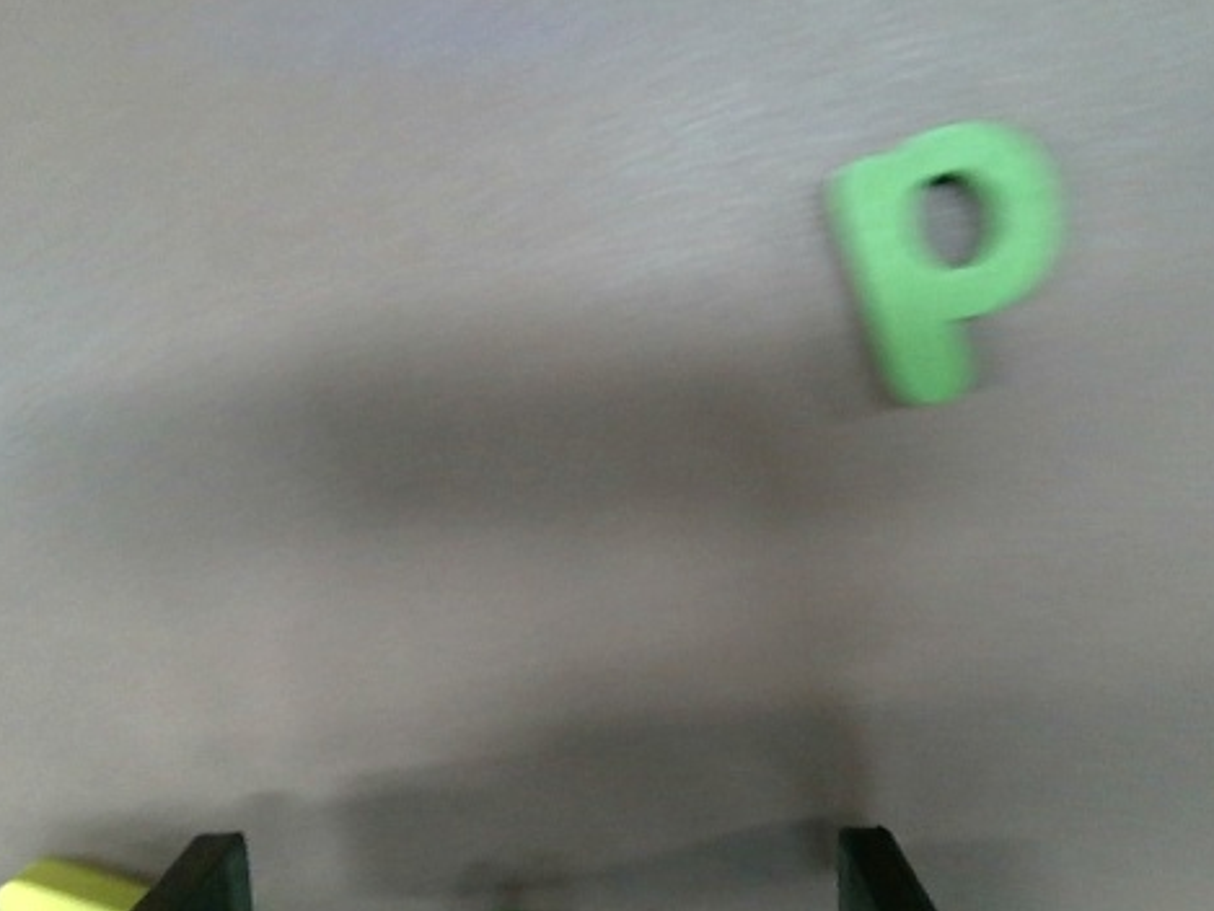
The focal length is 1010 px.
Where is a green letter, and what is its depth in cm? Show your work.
Position in the image: (912, 296)
Opposite edges: (857, 292), (1059, 227)
Size in pixels = √((1059 - 857)² + (292 - 227)²) = 212 px
Physical size ≈ 2.7 cm
Distance = focal length × physical size / size in pixels = 1010 × 2.7 / 212 = 12.9 cm
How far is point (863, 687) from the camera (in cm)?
14.6
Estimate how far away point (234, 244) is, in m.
0.144
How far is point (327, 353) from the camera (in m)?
0.146
